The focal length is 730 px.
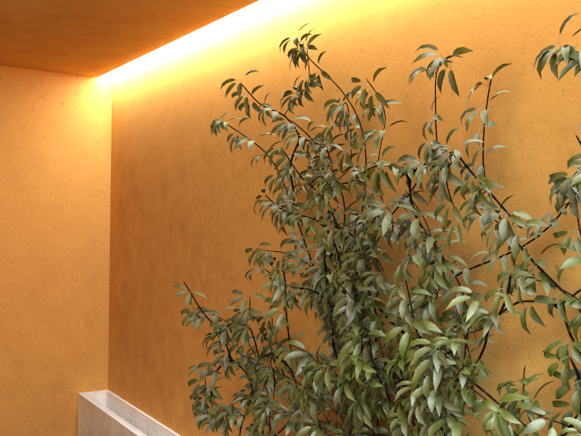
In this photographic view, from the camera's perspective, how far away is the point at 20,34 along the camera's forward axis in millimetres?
4616

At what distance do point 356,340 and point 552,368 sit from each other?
0.65 metres

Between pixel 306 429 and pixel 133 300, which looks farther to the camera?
pixel 133 300

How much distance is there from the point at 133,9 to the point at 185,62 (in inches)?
34.2

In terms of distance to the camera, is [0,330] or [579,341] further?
[0,330]

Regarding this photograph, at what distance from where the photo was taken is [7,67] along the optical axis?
5.64 meters

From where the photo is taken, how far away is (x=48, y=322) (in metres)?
5.82

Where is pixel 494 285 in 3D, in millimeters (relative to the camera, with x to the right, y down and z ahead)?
(732, 242, 2608)

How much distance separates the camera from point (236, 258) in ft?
13.9

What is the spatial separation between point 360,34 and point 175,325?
2.53 meters

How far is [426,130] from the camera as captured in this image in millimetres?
2917

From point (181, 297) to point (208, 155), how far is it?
100 centimetres

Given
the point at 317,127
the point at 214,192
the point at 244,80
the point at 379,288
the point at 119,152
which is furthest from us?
the point at 119,152

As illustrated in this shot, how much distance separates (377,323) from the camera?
2.76 meters

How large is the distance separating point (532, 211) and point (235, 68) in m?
2.30

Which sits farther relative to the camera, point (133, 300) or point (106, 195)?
point (106, 195)

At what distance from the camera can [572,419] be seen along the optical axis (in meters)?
2.02

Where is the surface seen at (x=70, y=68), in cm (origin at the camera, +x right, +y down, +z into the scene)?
(-170, -116, 568)

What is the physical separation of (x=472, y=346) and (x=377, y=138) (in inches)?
33.4

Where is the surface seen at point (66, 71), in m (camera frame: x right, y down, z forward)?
(-1.78, -1.16, 5.81)

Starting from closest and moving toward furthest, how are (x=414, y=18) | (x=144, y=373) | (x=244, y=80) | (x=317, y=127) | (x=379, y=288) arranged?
(x=379, y=288) → (x=414, y=18) → (x=317, y=127) → (x=244, y=80) → (x=144, y=373)

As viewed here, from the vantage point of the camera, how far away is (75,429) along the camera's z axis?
5.94m

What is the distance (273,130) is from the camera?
11.1 feet
